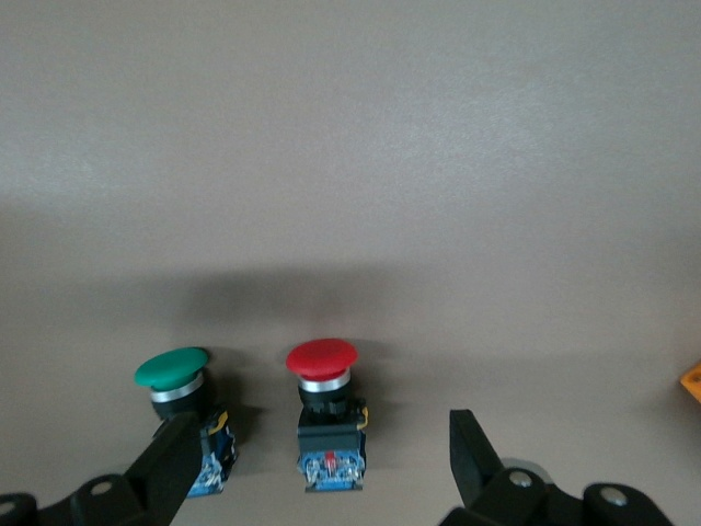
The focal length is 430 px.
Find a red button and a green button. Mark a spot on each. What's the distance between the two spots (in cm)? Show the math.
Red button: at (326, 412), depth: about 22.6 cm
Green button: at (175, 389), depth: about 22.8 cm
Offset across the image: about 8.3 cm
Depth offset = 22.8 - 22.6 = 0.2 cm
Straight-line distance = sqrt(offset across the image^2 + depth offset^2) = sqrt(8.3^2 + 0.2^2) = 8.3 cm
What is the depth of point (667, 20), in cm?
21.7
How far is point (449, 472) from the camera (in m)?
0.256
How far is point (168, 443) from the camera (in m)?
0.126
